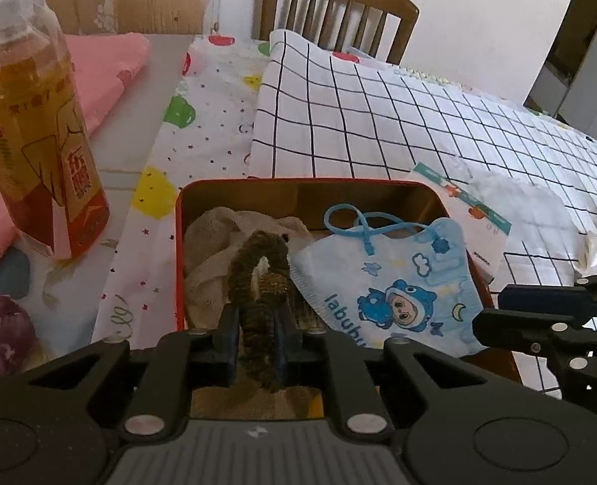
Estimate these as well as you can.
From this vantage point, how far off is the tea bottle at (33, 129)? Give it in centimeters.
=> 15 cm.
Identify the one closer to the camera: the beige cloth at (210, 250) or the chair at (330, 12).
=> The beige cloth.
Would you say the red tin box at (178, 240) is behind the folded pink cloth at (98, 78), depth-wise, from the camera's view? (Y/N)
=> N.
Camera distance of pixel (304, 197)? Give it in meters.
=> 0.26 m.
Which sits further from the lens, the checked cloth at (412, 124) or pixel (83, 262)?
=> The checked cloth at (412, 124).
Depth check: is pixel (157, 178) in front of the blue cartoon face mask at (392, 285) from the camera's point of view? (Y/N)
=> N.
